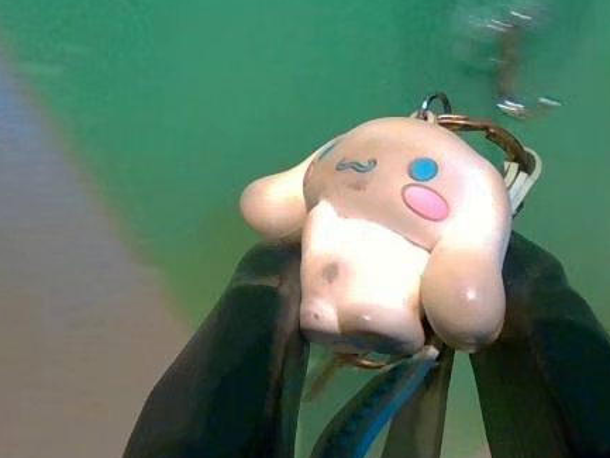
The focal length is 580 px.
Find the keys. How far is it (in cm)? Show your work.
Location: (383, 233)
Endpoints: (366, 122), (453, 348)
Apparent size = √((453 − 366)² + (348 − 122)²) = 242 px
True size ≈ 3.7 cm
Distance = focal length × true size ÷ apparent size = 580 × 3.7 ÷ 242 = 8.9 cm
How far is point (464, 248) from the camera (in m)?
0.078
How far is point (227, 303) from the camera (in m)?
0.075
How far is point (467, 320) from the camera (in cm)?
7.4
